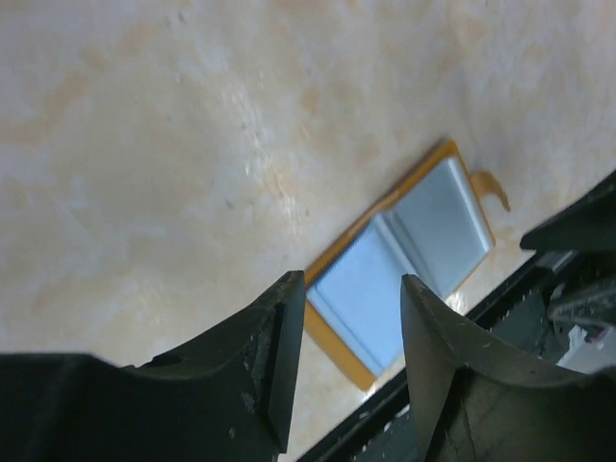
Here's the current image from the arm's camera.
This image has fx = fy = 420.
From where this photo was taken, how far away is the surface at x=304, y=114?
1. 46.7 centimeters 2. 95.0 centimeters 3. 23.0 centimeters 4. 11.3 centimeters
3.
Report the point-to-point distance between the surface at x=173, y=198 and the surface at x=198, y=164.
2.1 centimeters.
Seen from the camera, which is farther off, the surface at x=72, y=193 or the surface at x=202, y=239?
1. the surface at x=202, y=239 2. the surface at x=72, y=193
1.
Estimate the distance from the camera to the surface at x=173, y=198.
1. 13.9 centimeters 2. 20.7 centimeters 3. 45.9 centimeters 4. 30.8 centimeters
2.
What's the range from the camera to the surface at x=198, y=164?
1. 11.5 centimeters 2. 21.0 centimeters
2.
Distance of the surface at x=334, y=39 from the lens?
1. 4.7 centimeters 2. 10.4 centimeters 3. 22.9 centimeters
3.
